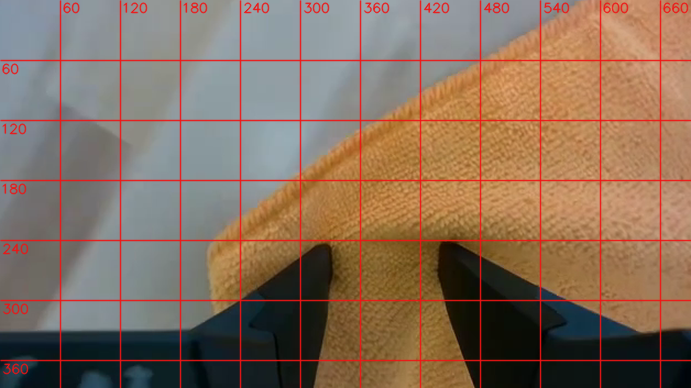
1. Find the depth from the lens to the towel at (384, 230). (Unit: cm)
9.8 cm
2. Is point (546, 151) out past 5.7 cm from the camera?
Yes
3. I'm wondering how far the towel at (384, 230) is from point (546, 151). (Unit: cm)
5.1 cm
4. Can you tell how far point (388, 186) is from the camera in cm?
9.9 cm
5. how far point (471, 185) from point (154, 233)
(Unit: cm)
9.2 cm
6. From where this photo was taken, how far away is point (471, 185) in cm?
9.8 cm
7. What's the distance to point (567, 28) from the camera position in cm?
10.1 cm
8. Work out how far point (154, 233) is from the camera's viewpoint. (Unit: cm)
10.4 cm
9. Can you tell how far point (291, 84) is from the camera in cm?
10.0 cm
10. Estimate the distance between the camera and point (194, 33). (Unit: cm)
10.1 cm
